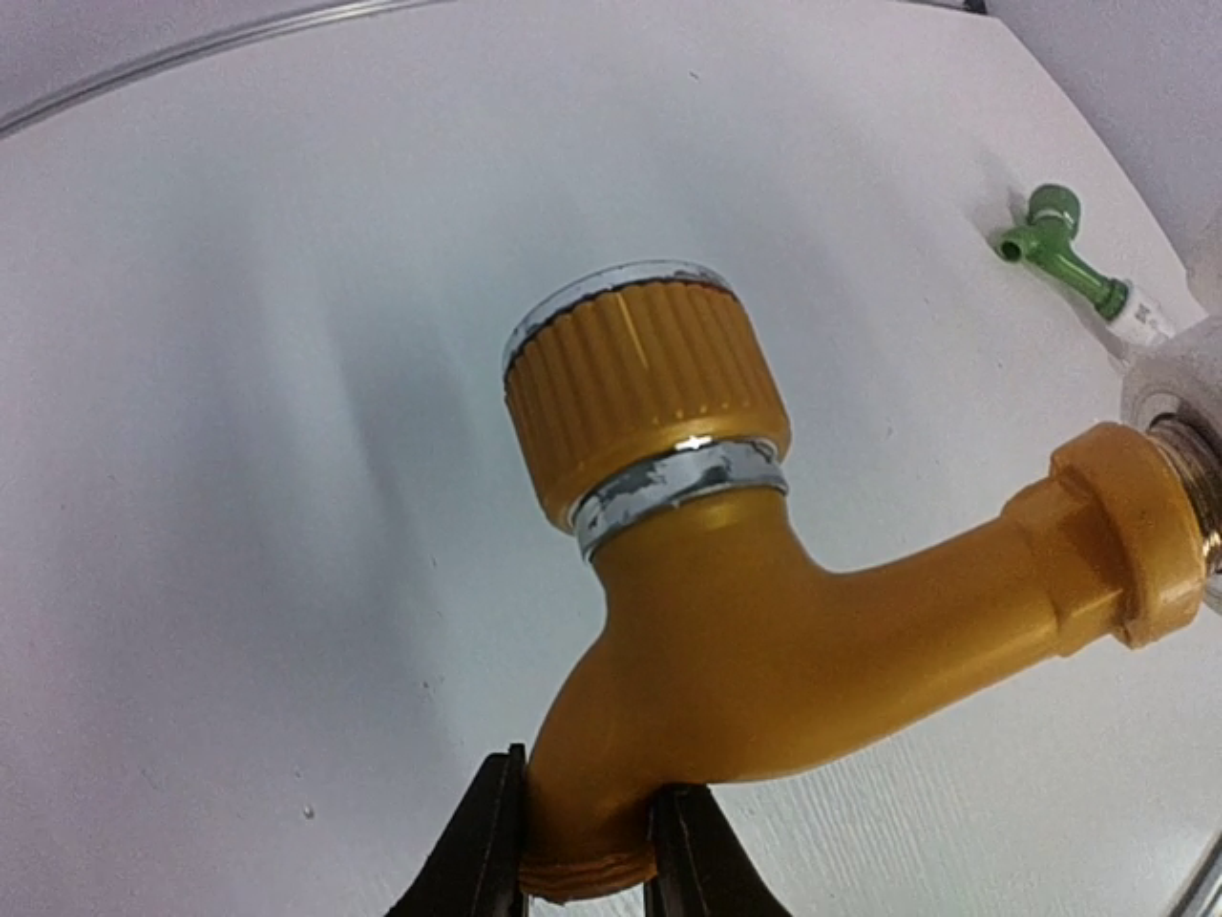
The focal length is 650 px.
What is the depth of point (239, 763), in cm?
17.9
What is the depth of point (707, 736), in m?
0.070
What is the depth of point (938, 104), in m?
0.387
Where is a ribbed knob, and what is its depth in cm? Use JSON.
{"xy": [634, 363], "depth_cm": 7.8}
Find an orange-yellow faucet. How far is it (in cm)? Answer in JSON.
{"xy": [745, 663], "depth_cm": 7.0}
